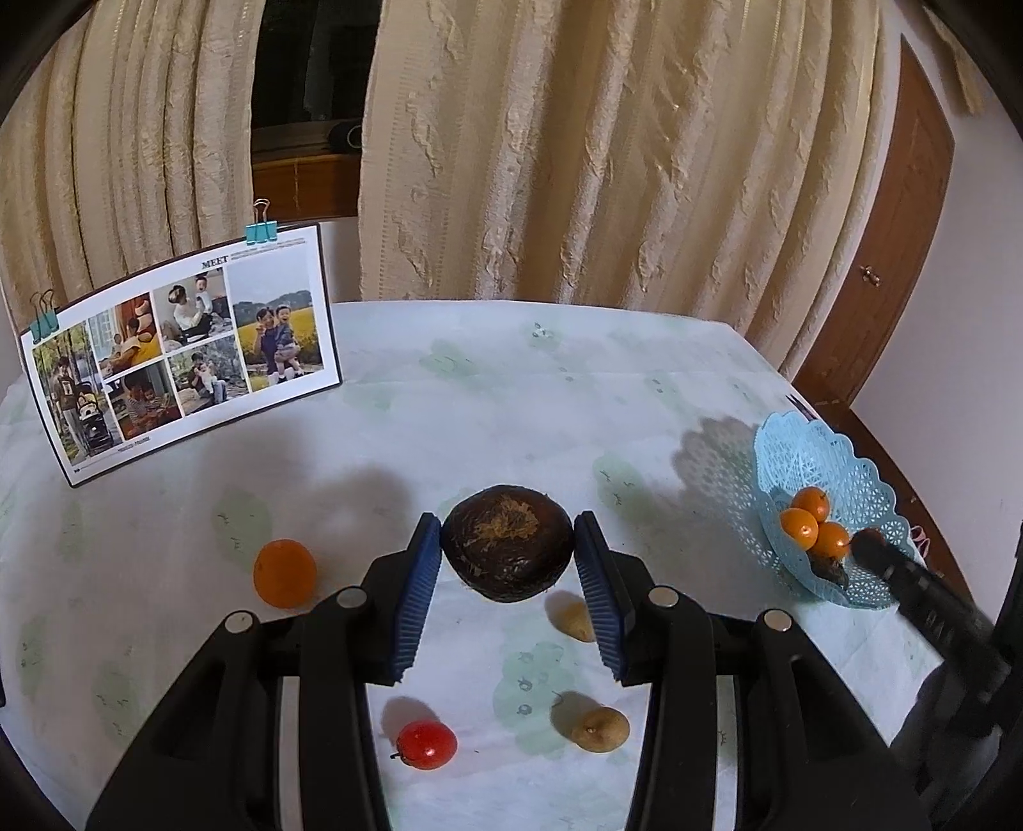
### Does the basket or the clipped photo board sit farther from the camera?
basket

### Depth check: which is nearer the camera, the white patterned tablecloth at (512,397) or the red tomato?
red tomato

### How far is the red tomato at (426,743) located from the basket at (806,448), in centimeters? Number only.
41

